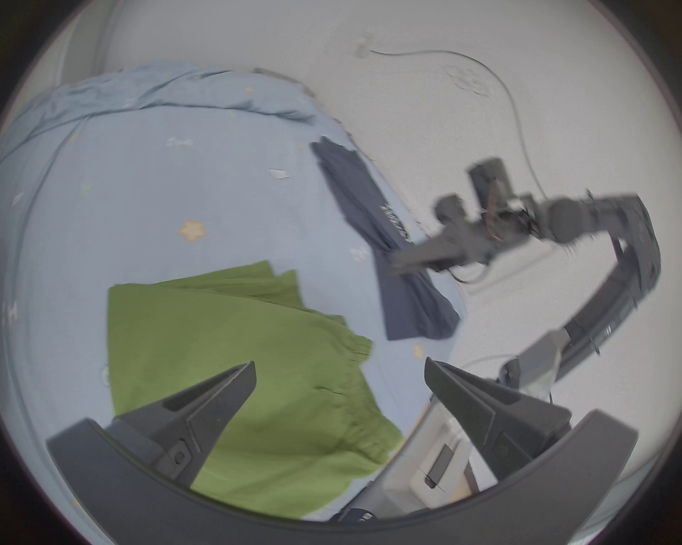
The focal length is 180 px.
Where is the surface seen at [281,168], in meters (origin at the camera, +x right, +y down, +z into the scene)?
(-0.138, -0.245, 0.382)

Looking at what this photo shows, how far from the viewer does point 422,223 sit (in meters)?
0.71

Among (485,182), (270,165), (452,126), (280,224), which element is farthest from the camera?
(452,126)

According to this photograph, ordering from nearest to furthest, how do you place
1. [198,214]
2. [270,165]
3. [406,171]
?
[198,214] → [270,165] → [406,171]

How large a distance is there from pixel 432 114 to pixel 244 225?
32.01 inches

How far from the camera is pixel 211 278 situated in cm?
19.5

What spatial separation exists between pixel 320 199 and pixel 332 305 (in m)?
0.25

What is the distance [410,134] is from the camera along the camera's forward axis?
63.6cm

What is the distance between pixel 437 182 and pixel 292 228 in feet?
2.04

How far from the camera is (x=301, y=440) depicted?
152 mm

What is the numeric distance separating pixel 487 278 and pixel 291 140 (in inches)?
32.07

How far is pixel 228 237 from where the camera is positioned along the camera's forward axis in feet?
0.78

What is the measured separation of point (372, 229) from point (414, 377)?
35.0cm

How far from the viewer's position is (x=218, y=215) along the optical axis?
0.24m

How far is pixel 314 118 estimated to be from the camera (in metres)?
0.67

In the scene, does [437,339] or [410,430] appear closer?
[410,430]

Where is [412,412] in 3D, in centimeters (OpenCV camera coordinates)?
(13.0, 25.3, 27.2)

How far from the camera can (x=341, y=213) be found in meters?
0.42

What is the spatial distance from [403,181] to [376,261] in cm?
52.6

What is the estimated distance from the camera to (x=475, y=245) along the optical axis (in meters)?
0.18

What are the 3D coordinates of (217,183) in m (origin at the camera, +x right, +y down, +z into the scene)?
(-0.215, -0.157, 0.265)

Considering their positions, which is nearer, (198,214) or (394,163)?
(198,214)

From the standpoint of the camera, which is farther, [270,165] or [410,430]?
[270,165]
